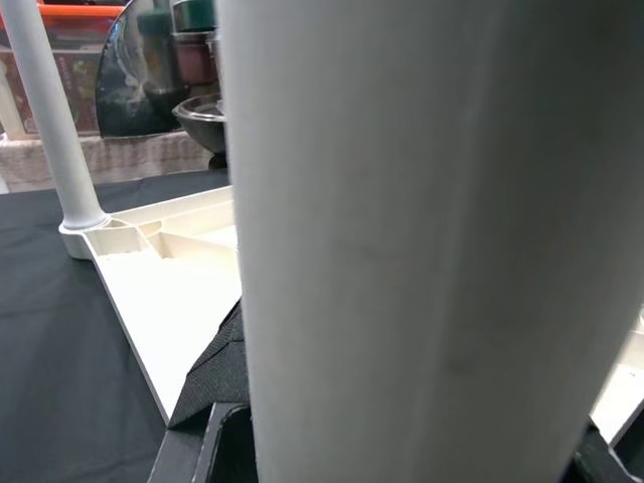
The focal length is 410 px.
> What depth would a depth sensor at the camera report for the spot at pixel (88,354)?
34.8 cm
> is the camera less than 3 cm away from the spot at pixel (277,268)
no
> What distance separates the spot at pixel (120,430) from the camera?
28.3 cm
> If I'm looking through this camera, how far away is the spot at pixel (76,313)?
39.9 cm
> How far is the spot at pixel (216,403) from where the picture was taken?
6.8 cm
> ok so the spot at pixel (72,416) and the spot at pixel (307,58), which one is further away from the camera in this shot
the spot at pixel (72,416)
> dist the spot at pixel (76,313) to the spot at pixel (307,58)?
44.0 cm
